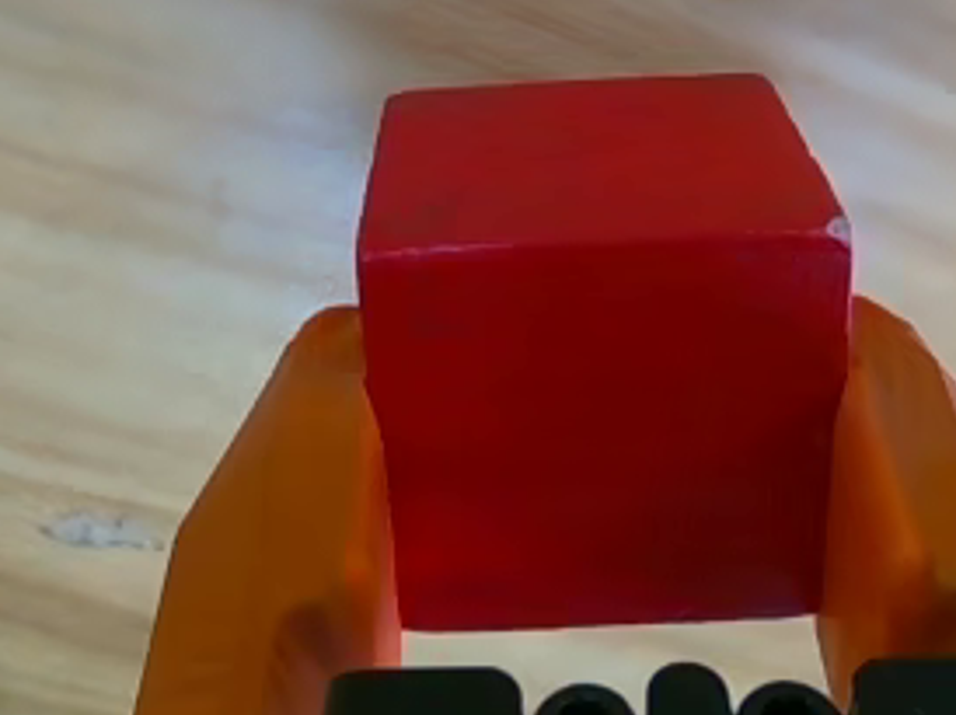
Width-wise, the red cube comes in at 0.039 meters.
